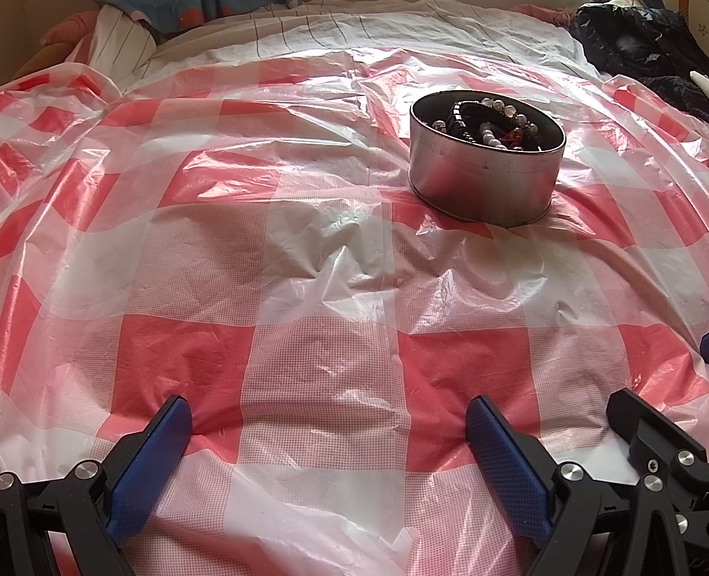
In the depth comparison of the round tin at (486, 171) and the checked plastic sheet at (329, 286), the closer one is the checked plastic sheet.
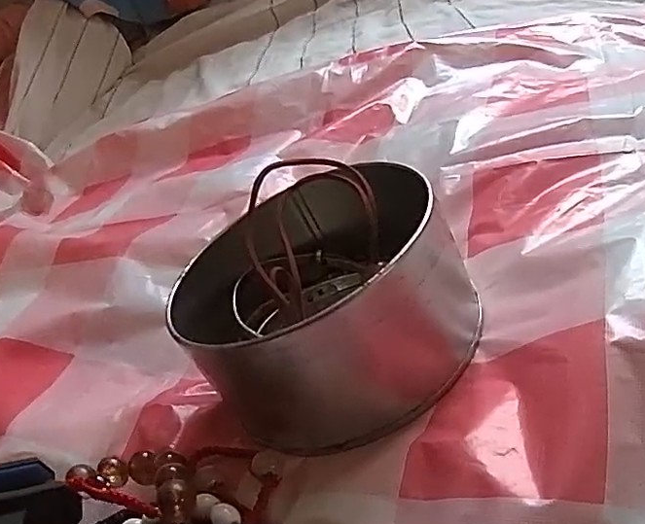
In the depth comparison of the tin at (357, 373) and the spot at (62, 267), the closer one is the tin at (357, 373).
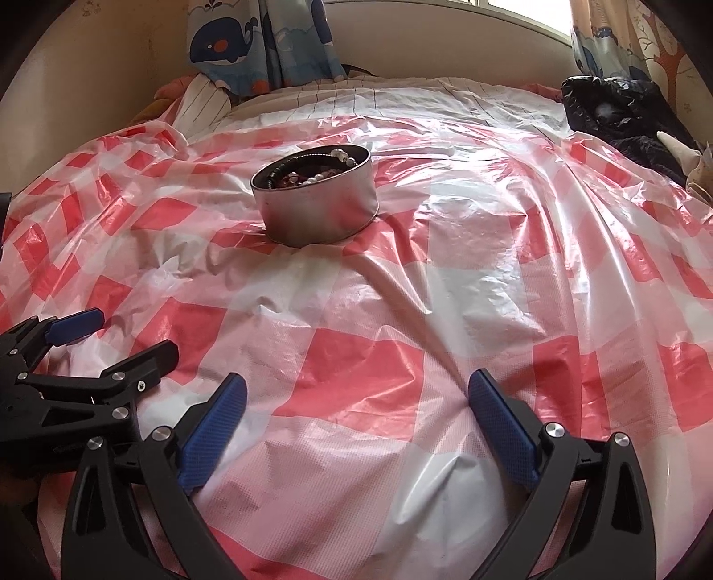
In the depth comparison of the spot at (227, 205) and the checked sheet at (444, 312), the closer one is the checked sheet at (444, 312).
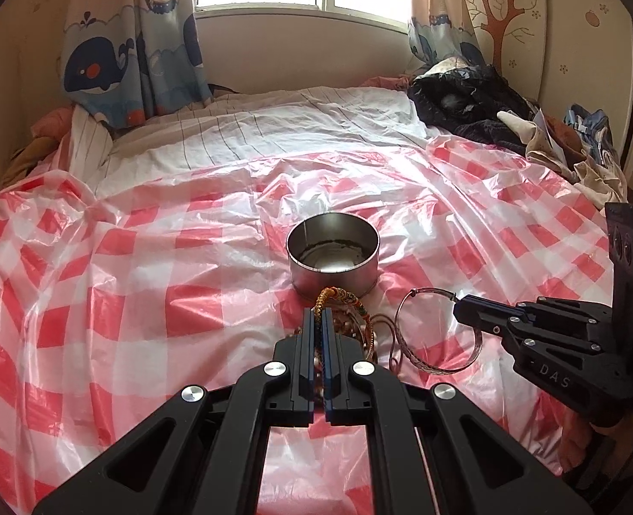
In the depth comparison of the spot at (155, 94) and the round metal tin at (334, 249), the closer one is the round metal tin at (334, 249).
